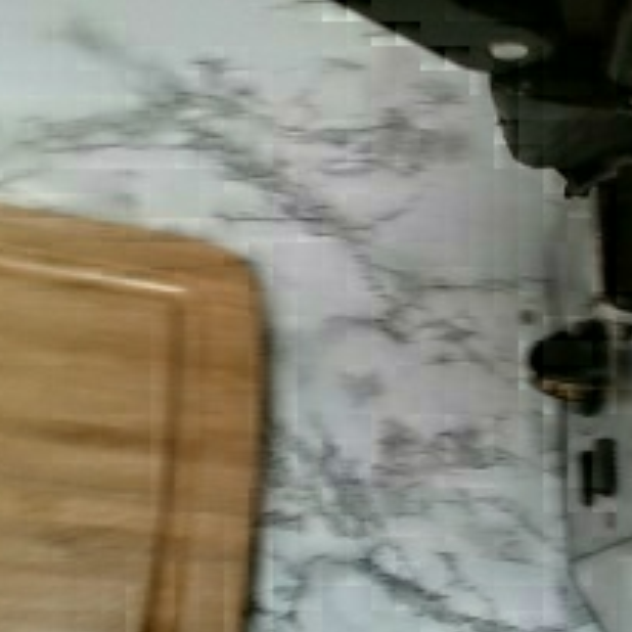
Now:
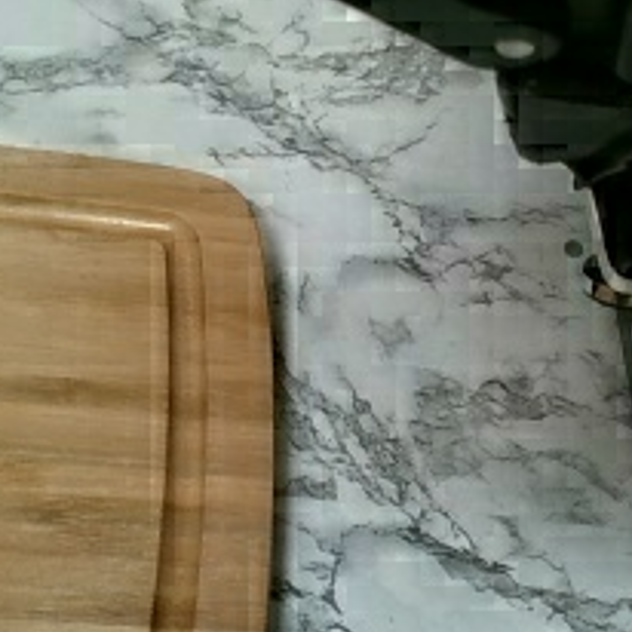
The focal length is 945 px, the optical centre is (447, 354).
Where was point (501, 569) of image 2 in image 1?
[438, 597]
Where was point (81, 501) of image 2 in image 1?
[89, 528]
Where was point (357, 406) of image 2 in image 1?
[326, 450]
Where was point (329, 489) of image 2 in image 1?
[296, 522]
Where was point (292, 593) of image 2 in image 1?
[260, 612]
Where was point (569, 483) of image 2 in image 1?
[502, 525]
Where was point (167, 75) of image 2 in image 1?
[184, 141]
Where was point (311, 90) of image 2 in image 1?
[311, 161]
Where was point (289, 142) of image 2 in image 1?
[288, 208]
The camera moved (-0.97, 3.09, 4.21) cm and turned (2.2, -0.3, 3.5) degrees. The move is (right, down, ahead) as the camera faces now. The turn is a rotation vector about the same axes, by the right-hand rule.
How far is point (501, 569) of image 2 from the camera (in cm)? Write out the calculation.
Same point in image 1: (438, 597)
Lens distortion: small
Corrected for the turn = (438, 597) rotated by (-2.2, 0.3, -3.5) degrees = (459, 636)
Shift in y = 636 - 569 = 67 px
Pixels from centre = 636 - 354 = 282 px
Depth = (focal length · move down - pixels from centre · move ahead) / shift = (945 · 3.09 - 282 · 4.21) / 67 = (2920.05 - 1187.22) / 67 = 1732.83 / 67 = 25.9 cm
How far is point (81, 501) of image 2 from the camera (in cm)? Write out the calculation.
Same point in image 1: (89, 528)
Lens distortion: small
Corrected for the turn = (89, 528) rotated by (-2.2, 0.3, -3.5) degrees = (104, 587)
Shift in y = 587 - 501 = 86 px
Pixels from centre = 587 - 354 = 233 px
Depth = (focal length · move down - pixels from centre · move ahead) / shift = (945 · 3.09 - 233 · 4.21) / 86 = (2920.05 - 980.93) / 86 = 1939.12 / 86 = 22.5 cm
